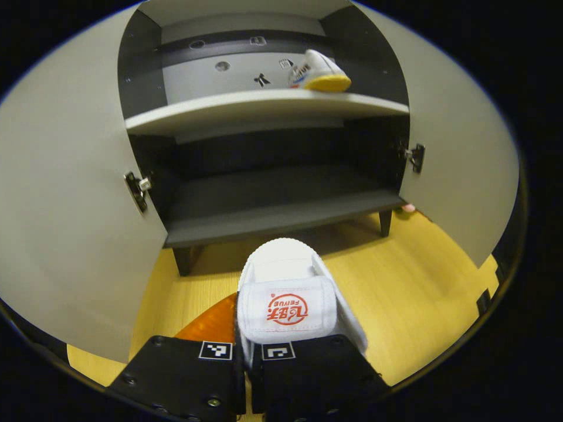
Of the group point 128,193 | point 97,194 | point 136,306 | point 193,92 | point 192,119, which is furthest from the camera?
point 193,92

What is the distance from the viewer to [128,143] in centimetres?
15.3

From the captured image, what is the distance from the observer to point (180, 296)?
26.6 cm

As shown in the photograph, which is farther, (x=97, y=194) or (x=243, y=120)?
(x=243, y=120)

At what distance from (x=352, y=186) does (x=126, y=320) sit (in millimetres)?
419

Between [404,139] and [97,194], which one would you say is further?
[404,139]

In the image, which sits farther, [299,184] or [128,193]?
[299,184]

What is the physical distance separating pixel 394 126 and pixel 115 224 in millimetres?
458

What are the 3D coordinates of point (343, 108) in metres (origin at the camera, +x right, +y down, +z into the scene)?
(0.110, -0.190, 0.257)

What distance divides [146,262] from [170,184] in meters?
0.21

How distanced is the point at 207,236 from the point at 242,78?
428 millimetres

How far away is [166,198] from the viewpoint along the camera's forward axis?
29.2 cm

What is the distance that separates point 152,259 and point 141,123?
19.0 centimetres

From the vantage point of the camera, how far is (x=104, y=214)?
0.366 ft

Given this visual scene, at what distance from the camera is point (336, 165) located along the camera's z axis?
44.9 cm

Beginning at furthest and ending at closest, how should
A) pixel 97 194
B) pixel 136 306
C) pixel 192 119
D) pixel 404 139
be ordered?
pixel 404 139 → pixel 192 119 → pixel 136 306 → pixel 97 194

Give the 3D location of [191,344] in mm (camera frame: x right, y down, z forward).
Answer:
(-37, 68, 56)

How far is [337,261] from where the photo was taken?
331 mm

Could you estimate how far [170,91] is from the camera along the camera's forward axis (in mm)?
310

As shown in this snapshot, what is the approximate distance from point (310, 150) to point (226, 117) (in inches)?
10.81

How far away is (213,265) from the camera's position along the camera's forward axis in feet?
1.10

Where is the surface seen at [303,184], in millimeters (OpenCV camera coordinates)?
(44, -60, 367)

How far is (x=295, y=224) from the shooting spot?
0.869 ft
